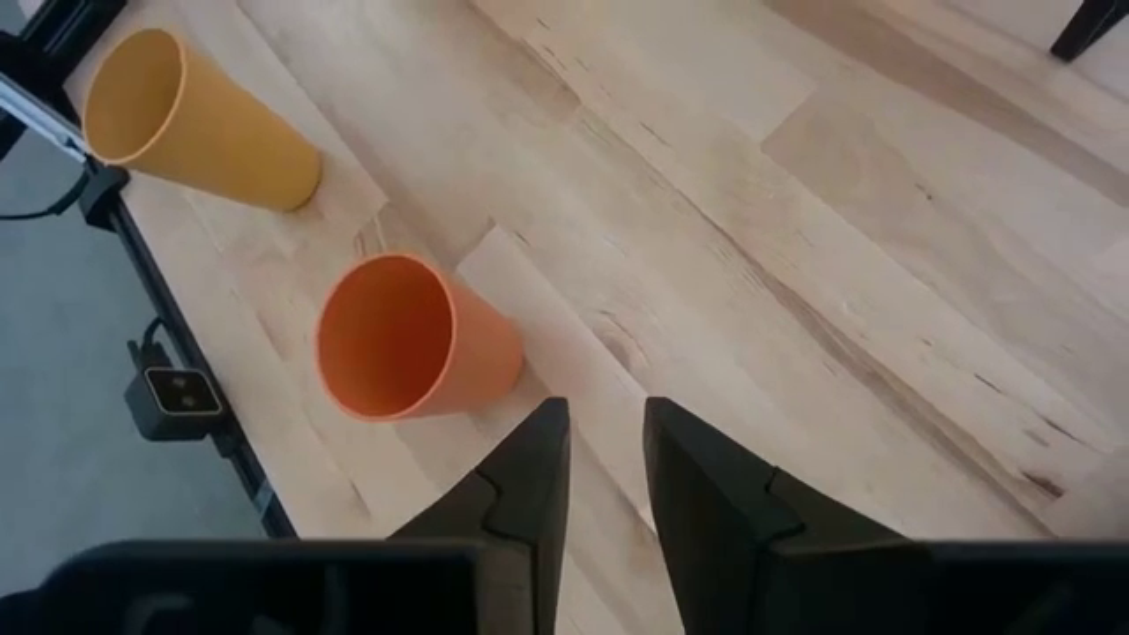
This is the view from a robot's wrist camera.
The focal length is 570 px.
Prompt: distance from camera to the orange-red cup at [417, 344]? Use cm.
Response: 33.0 cm

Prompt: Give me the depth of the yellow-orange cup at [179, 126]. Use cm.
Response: 32.1 cm

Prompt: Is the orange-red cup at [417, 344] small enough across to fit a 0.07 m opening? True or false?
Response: false

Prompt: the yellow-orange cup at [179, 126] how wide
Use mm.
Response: 73 mm

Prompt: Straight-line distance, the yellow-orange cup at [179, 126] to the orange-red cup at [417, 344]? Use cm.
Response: 18.3 cm

